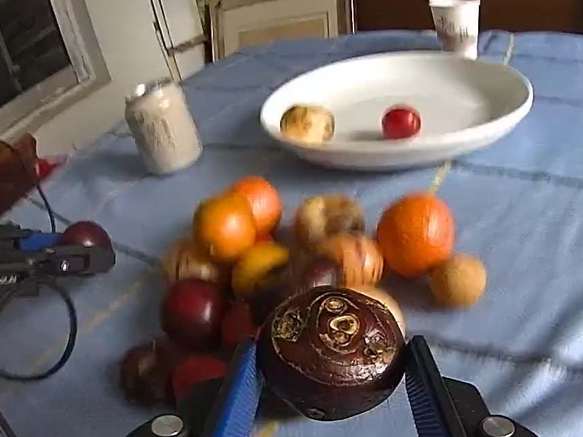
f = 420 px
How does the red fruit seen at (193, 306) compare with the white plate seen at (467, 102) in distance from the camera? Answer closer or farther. closer
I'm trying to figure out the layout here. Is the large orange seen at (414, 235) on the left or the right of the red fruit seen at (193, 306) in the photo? right
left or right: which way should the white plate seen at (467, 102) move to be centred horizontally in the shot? left
